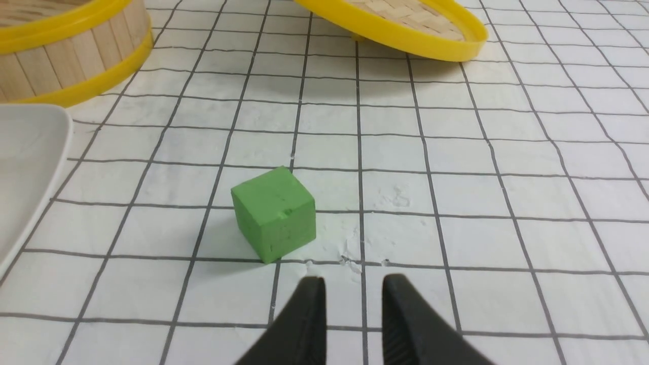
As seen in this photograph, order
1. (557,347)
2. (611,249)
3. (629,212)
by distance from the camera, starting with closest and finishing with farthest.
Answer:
1. (557,347)
2. (611,249)
3. (629,212)

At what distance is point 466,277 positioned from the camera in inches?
10.14

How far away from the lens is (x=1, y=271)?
23.3 centimetres

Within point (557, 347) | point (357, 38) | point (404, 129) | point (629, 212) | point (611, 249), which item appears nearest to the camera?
point (557, 347)

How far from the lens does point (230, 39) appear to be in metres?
0.460

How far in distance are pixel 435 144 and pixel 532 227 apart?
3.73 inches

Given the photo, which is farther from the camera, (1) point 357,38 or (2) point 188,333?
(1) point 357,38

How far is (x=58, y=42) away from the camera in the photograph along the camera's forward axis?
33.8 cm

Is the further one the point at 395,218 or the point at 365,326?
the point at 395,218

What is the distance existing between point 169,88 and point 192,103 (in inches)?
1.28

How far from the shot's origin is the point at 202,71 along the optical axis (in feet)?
1.358

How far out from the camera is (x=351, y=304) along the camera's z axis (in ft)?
0.799

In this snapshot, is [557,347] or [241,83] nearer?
[557,347]

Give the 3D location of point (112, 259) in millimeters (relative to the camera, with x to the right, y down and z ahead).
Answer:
(-125, 39, 261)

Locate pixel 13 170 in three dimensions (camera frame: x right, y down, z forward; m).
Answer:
(-0.209, -0.014, 0.302)

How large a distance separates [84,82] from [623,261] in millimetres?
401

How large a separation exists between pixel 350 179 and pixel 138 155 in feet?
0.496

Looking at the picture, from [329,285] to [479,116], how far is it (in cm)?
20.4

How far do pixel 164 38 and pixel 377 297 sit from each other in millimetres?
352

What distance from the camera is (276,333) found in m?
0.086

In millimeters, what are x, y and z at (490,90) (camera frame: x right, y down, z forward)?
(136, -88, 402)

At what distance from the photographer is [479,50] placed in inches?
16.45

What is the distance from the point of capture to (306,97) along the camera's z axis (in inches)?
15.29
